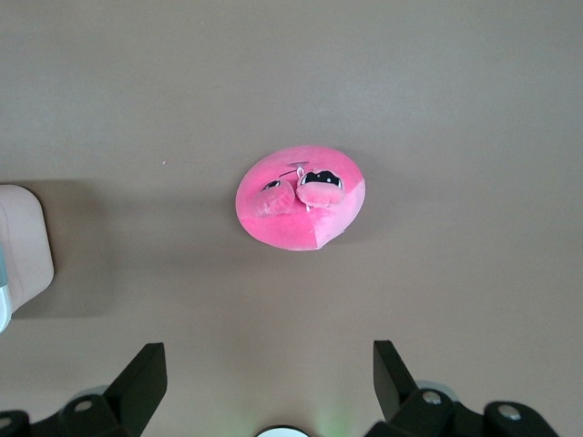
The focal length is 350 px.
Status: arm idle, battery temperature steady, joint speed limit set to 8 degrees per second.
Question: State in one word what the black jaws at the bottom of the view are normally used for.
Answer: Gripping

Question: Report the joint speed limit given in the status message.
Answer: The joint speed limit is 8 degrees per second.

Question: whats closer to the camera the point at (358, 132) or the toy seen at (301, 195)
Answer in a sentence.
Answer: The toy seen at (301, 195) is nearer.

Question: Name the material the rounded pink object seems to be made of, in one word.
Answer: Fabric

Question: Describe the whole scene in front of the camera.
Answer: A rounded pink item with a face-like design rests on a plain grey surface. Two black gripper fingers reach in from the bottom edge, with a pale round shape partly visible between them. A white, rounded object is cut off by the left edge.

